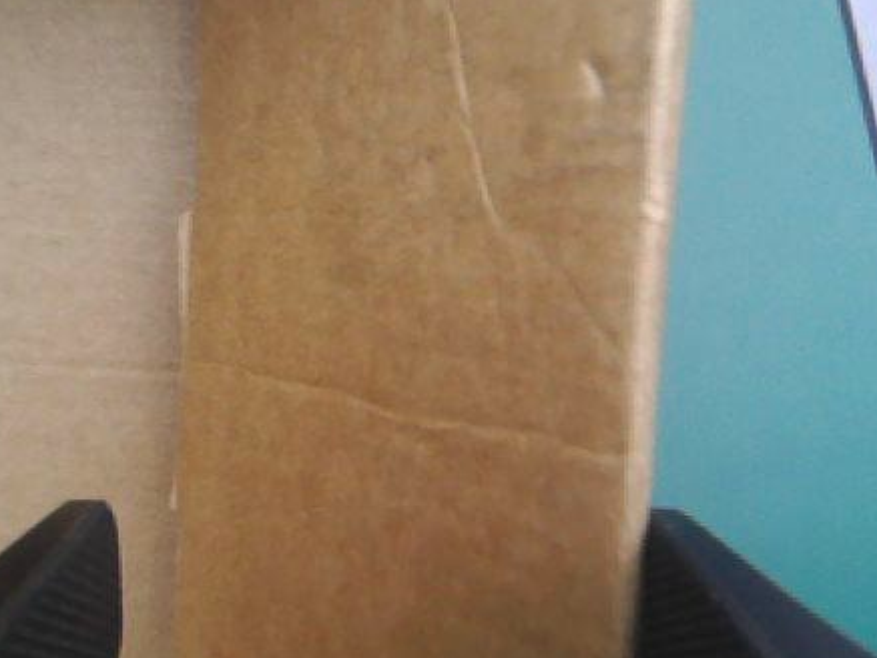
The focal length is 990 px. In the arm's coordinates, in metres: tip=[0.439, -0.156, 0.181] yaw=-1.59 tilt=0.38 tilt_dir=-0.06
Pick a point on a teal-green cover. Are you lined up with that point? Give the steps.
Teal-green cover: at (797, 420)
Spot straight below the gripper: (368, 545)
Error right in the image ≈ 0.096 m
Error up in the image ≈ 0.013 m
Image right, in the arm's axes = (cos(yaw), sin(yaw)) = (cos(-1.59), sin(-1.59)) = (-0.019, -1.000)
Image up, in the arm's axes = (-sin(yaw), cos(yaw)) = (1.000, -0.019)
Move = error right × image right + error up × image up = 0.096 × (-0.019, -1.000) + 0.013 × (1.000, -0.019) = (0.011, -0.096) m
Goal = tip + move = (0.439, -0.156) + (0.011, -0.096) = (0.450, -0.252) m
Distance to move = √(0.011² + (-0.096)²) = 0.097 m
Lined up (within 0.02 m)? 0.097 ≥ 0.02, so no
